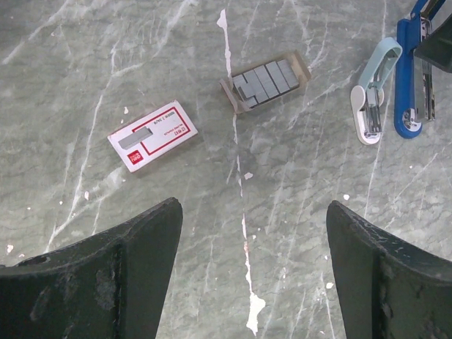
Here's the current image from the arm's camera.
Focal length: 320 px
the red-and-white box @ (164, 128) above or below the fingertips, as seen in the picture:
above
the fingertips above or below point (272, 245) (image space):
above
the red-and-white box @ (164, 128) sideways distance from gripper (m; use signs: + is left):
+0.086
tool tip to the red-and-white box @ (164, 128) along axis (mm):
124
